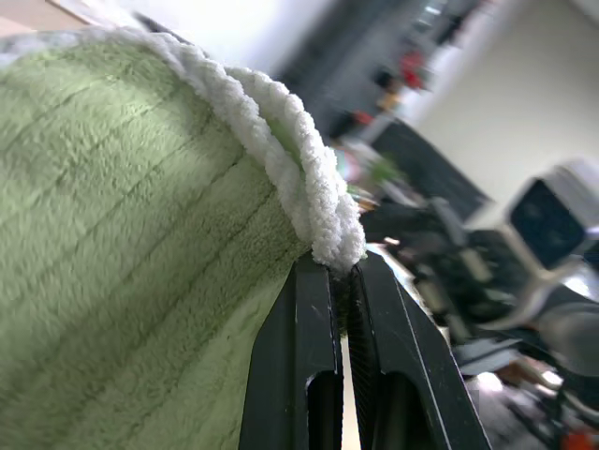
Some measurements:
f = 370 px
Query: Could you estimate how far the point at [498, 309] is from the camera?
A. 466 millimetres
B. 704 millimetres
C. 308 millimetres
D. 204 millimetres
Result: D. 204 millimetres
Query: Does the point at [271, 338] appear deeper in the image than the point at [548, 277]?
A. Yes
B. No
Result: B. No
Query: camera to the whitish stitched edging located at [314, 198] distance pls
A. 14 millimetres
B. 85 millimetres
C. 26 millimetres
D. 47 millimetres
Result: B. 85 millimetres
